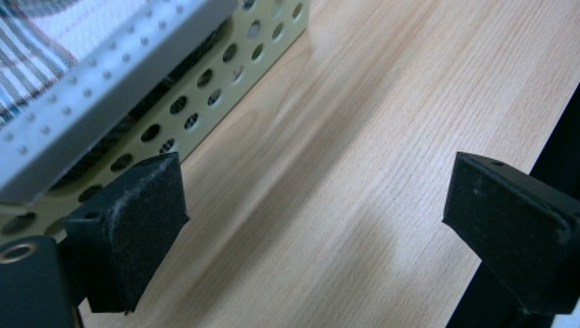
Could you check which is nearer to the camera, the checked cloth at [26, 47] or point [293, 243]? The nearer one is the checked cloth at [26, 47].
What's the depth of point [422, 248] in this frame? The depth is 137 mm.
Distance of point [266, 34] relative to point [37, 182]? Best guess: 106 mm.
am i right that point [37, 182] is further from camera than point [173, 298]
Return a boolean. False
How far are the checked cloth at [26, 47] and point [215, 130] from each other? Around 81 mm.
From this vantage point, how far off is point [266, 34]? That's 138 mm.
